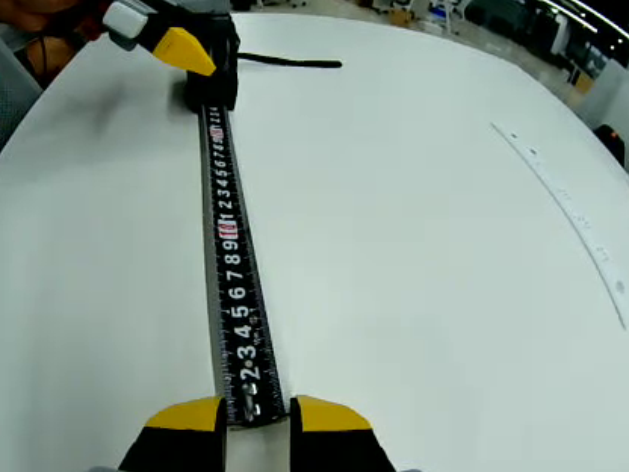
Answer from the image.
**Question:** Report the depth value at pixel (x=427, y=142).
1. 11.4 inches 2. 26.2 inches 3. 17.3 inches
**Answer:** 1

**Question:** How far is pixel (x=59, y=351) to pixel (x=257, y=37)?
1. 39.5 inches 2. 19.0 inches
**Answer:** 2

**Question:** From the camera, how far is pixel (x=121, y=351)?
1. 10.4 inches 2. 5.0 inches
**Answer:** 2

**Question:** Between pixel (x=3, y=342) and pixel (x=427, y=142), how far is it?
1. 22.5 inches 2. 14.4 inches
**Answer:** 2

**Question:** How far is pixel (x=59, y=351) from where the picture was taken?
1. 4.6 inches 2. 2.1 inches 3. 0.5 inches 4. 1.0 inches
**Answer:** 1

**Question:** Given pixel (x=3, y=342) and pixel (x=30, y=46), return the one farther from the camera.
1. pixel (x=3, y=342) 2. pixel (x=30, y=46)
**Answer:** 2

